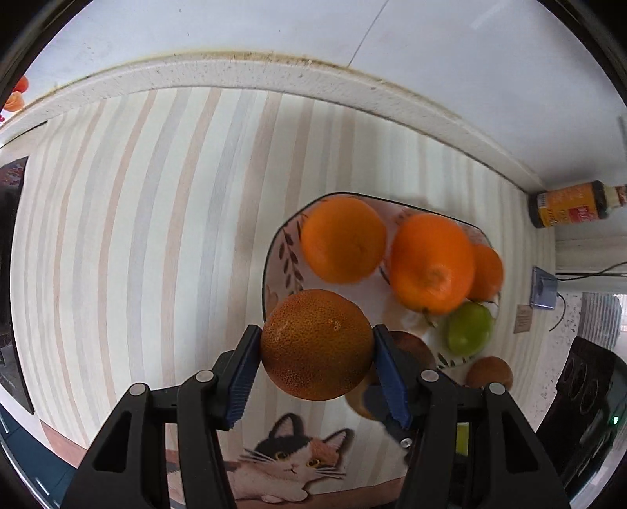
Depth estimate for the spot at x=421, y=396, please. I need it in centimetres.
~6.7 cm
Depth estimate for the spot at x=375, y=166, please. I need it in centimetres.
~22.5 cm
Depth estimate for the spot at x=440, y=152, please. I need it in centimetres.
~24.6 cm
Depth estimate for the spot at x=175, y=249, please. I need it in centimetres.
~18.2 cm
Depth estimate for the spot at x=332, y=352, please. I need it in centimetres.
~9.3 cm
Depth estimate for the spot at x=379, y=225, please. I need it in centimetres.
~16.4 cm
